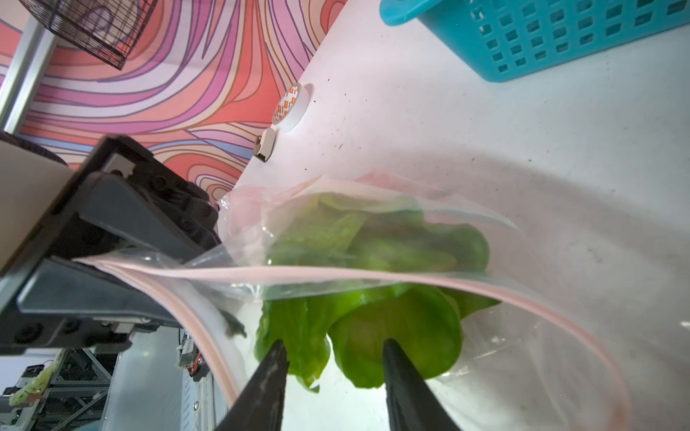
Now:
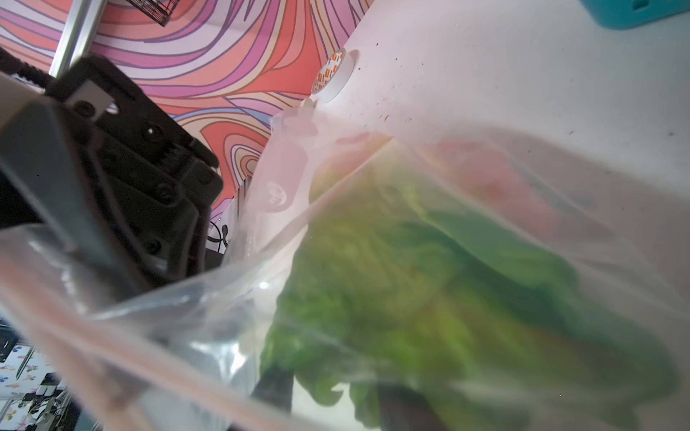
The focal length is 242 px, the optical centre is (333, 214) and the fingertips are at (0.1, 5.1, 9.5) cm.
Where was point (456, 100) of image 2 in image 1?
[393, 132]
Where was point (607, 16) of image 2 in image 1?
[485, 75]
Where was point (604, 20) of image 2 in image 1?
[485, 77]
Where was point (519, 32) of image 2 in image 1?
[435, 79]
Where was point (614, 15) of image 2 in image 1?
[488, 75]
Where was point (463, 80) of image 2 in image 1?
[398, 116]
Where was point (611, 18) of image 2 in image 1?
[487, 77]
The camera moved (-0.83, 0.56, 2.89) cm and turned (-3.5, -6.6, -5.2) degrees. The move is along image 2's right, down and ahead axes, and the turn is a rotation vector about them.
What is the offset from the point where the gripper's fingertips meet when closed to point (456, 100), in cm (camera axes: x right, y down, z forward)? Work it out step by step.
In image 1: (393, 132)
Lens distortion: small
With the camera's turn undone = (393, 132) rotated by (3.5, 6.6, 5.2) degrees = (434, 119)
Disparity in x = 434 - 456 = -22 px
Pixels from centre = 434 - 333 = 101 px
Depth = (focal length * move right - pixels from centre * move ahead) / disparity = (242 * (-0.83) - 101 * 2.89) / (-22) = (-200.86 - 291.89) / (-22) = -492.75 / (-22) = 22.4 cm
Right of the camera: about 11.5 cm
Down from the camera: about -9.9 cm
From the fingertips = (right, down, depth) - fingertips = (11.5, -9.9, 22.4) - (0.1, 5.1, 9.5) = (11.4, -15.0, 12.9) cm
Would closing now pinch that exact spot? no
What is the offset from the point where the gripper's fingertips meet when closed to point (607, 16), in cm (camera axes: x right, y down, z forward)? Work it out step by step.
In image 1: (485, 75)
Lens distortion: small
With the camera's turn undone = (485, 75) rotated by (3.5, 6.6, 5.2) degrees = (549, 58)
Disparity in x = 549 - 607 = -58 px
Pixels from centre = 549 - 333 = 216 px
Depth = (focal length * move right - pixels from centre * move ahead) / disparity = (242 * (-0.83) - 216 * 2.89) / (-58) = (-200.86 - 624.24) / (-58) = -825.1 / (-58) = 14.2 cm
Right of the camera: about 16.1 cm
Down from the camera: about -10.9 cm
From the fingertips = (right, down, depth) - fingertips = (16.1, -10.9, 14.2) - (0.1, 5.1, 9.5) = (16.0, -16.0, 4.7) cm
Would closing now pinch that exact spot? no
